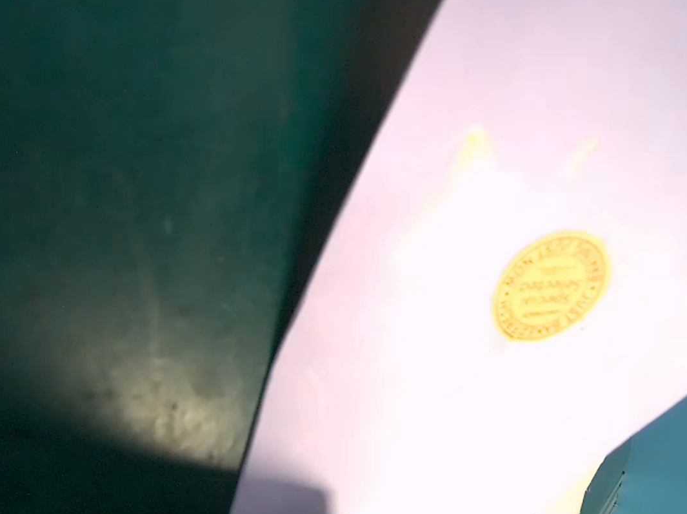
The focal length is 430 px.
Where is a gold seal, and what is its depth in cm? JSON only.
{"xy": [552, 283], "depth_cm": 10.4}
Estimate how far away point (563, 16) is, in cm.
6.8
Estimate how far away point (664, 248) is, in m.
0.11
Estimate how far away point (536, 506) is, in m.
0.17
